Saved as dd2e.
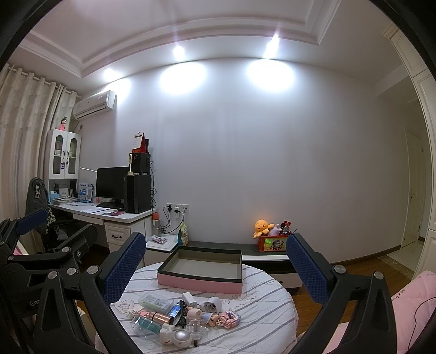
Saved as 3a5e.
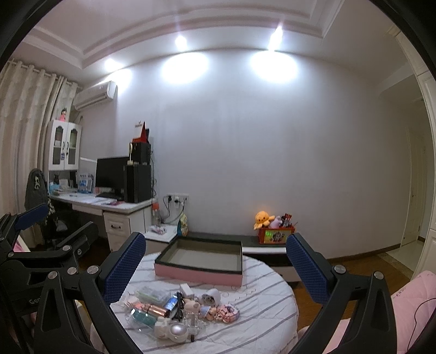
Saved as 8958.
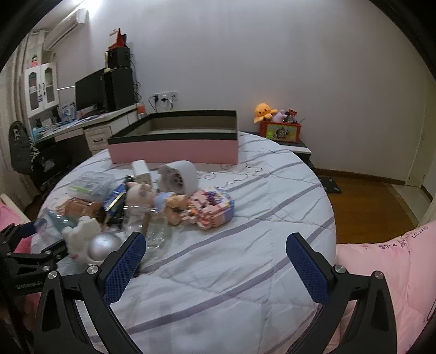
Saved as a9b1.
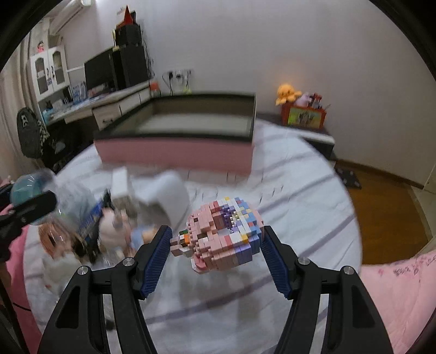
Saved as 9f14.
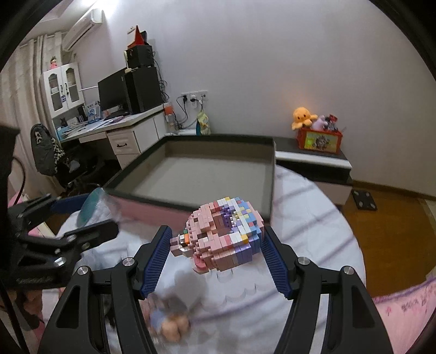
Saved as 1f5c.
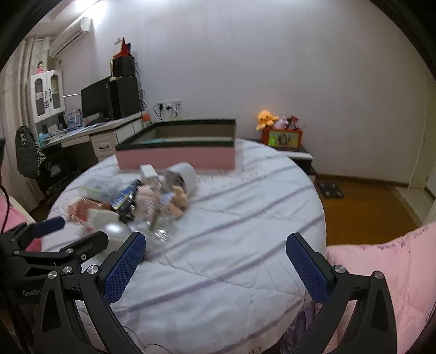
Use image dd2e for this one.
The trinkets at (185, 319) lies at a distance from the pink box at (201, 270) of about 0.27 m.
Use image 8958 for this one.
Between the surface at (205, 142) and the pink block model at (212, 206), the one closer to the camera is the pink block model at (212, 206).
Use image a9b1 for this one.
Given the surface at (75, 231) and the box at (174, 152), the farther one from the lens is the box at (174, 152).
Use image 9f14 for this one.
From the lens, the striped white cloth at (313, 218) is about 0.22 m away.
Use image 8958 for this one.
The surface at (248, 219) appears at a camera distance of 0.19 m.
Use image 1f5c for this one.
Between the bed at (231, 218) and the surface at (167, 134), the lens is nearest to the bed at (231, 218).
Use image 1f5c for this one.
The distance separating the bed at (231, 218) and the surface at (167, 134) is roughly 0.42 m.
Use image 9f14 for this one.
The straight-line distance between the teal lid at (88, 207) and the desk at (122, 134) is 1.09 m.
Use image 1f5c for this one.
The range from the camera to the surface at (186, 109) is 1.39 m.
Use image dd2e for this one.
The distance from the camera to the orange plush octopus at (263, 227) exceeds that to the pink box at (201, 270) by 0.85 m.
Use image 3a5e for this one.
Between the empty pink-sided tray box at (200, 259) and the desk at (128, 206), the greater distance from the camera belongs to the desk.
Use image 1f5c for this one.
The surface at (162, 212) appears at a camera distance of 0.22 m.
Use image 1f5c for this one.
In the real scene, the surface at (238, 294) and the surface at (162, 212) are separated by 0.14 m, point to point.
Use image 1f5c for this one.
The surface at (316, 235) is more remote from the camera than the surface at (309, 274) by 0.10 m.
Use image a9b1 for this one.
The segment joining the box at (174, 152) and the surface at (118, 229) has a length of 0.13 m.
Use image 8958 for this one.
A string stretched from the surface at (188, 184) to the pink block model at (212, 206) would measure 0.06 m.
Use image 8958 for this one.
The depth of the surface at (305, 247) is 0.09 m.
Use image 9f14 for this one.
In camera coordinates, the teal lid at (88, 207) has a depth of 0.13 m.
